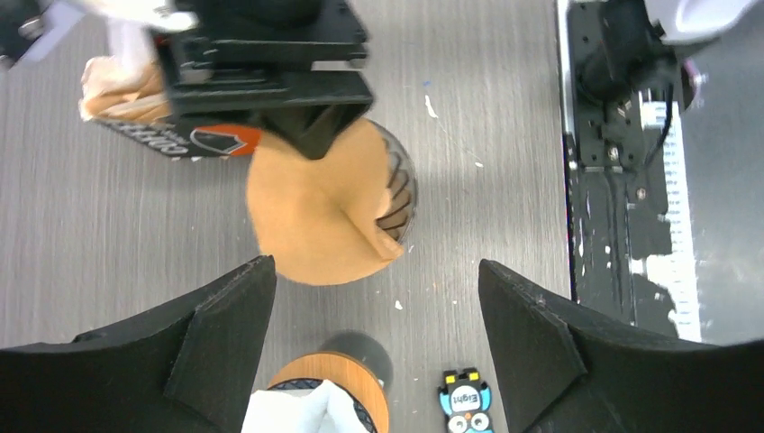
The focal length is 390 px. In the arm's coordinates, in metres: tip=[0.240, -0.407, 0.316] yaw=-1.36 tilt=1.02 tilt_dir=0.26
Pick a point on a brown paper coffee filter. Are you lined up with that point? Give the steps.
Brown paper coffee filter: at (316, 200)
Where the gripper would land if lowered straight down: (389, 268)
Offset right in the picture ~ -0.053 m
Offset up in the picture ~ 0.047 m
Picture right, in the arm's axes = (cos(yaw), sin(yaw)) = (cos(-1.36), sin(-1.36)) = (0.209, -0.978)
Picture up, in the arm's axes = (-sin(yaw), cos(yaw)) = (0.978, 0.209)
Move = offset right * picture right + offset up * picture up = -0.053 * (0.209, -0.978) + 0.047 * (0.978, 0.209) = (0.035, 0.062) m
New position = tip + move = (0.240, -0.407) + (0.035, 0.062) = (0.275, -0.345) m
Distance to move = sqrt(0.035**2 + 0.062**2) = 0.071 m
Lined up (within 0.02 m)? 0.071 >= 0.02, so no
